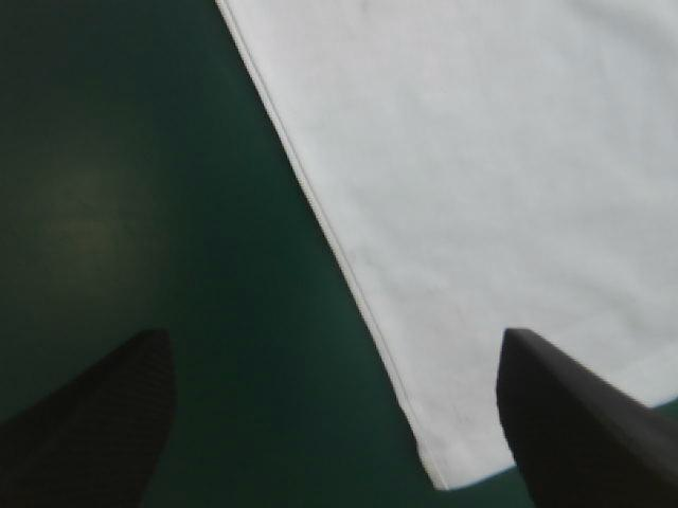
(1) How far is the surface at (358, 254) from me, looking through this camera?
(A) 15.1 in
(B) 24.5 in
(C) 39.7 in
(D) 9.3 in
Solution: D
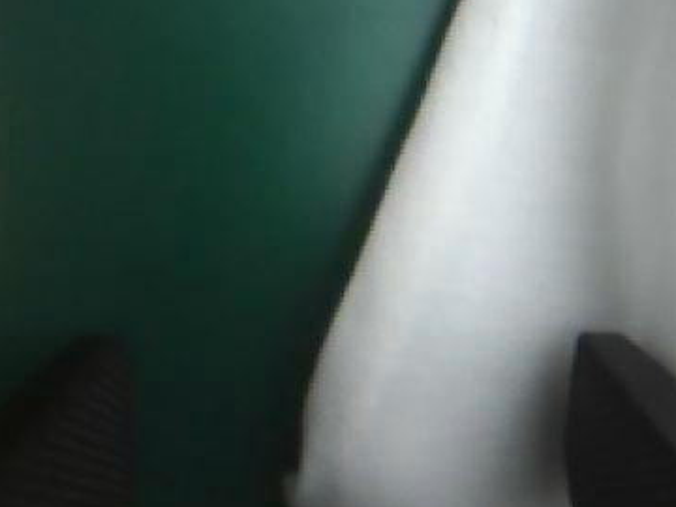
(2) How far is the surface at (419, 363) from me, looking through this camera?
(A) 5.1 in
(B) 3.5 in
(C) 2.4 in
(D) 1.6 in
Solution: A
